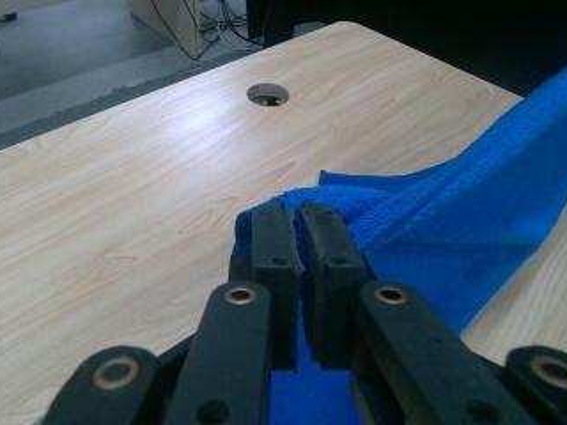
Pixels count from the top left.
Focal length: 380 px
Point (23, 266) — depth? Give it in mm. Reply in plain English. 266 mm from the camera.
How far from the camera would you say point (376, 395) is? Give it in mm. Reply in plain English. 67 mm or so.
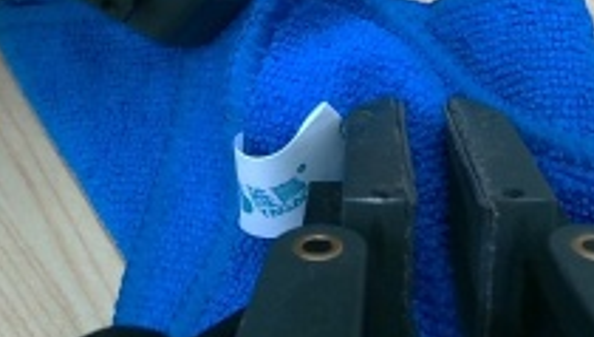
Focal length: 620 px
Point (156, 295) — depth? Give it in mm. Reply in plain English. 121 mm from the camera.
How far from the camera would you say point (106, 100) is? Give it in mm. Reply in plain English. 165 mm or so.
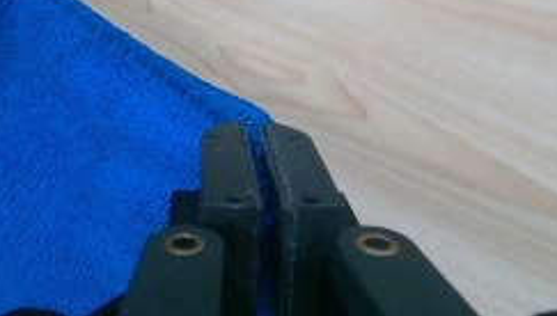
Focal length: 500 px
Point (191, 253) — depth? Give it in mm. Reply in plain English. 68 mm from the camera.
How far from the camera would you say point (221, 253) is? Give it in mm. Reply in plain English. 68 mm or so.
